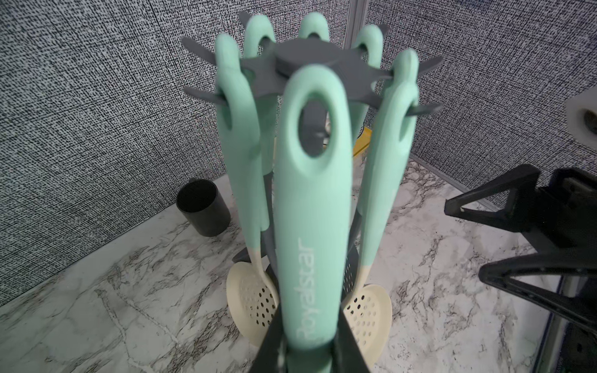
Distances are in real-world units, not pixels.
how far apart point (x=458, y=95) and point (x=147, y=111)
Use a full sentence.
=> As the crow flies, point (x=458, y=95) to point (x=147, y=111) is 69.0cm.
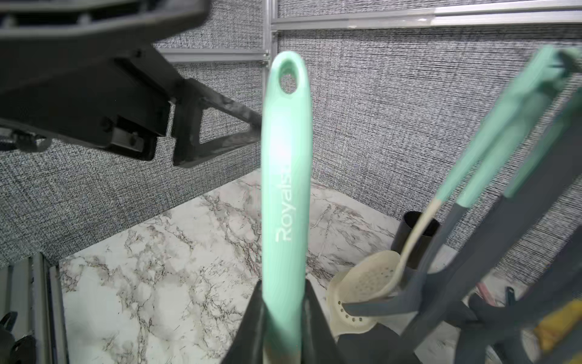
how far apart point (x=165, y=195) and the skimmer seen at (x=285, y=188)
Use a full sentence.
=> As the crow flies, point (x=165, y=195) to the skimmer seen at (x=285, y=188) is 73.2cm.
